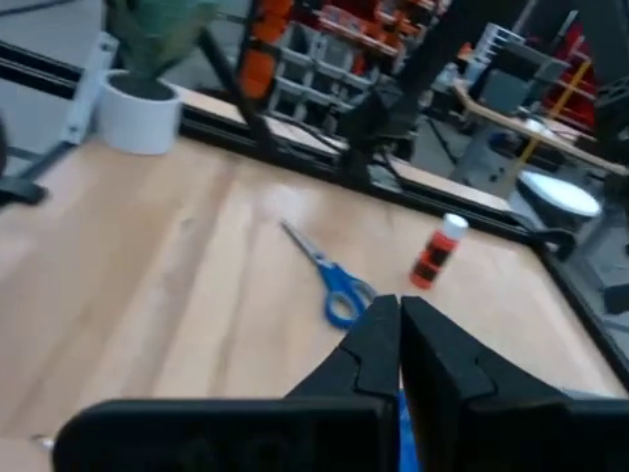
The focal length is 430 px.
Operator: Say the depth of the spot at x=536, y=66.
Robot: The spot at x=536, y=66 sits about 80.2 in away.
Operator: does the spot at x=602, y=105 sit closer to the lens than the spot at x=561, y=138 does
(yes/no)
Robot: Yes
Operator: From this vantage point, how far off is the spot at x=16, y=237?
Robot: 15.7 in from the camera.
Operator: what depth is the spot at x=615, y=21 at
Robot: Roughly 14.1 in from the viewpoint.
